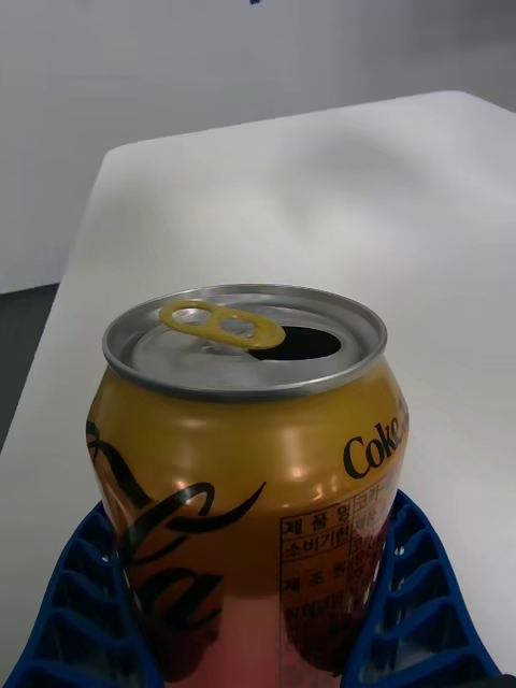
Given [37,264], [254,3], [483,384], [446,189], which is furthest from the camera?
[37,264]

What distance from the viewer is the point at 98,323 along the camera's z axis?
0.352 metres

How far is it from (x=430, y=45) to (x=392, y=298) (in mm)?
1313

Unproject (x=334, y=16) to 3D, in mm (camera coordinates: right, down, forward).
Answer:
(227, -927, 1168)

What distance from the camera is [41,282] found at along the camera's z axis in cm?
166.8

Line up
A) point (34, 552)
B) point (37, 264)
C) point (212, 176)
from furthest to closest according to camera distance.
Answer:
1. point (37, 264)
2. point (212, 176)
3. point (34, 552)

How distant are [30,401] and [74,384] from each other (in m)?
0.032

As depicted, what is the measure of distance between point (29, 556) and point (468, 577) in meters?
0.211

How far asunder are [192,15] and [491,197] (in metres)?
1.102

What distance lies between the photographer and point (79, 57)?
3.832 ft

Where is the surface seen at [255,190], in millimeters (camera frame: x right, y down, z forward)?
(2, -188, 506)

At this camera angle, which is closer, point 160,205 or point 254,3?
point 160,205

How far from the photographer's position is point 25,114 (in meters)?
1.248

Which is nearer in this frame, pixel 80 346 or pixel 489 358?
pixel 489 358

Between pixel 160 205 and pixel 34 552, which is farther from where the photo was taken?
pixel 160 205

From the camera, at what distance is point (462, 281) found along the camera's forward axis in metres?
0.341

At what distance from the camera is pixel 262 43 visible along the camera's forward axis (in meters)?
1.195

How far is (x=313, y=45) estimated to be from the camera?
1211 mm

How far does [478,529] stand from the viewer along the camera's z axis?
7.86 inches

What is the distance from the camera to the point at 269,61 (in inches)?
48.32

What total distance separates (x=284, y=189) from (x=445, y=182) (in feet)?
0.595

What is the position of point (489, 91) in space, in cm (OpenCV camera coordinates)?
(75.8, -82.2, 134.0)

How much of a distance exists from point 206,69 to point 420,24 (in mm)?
628
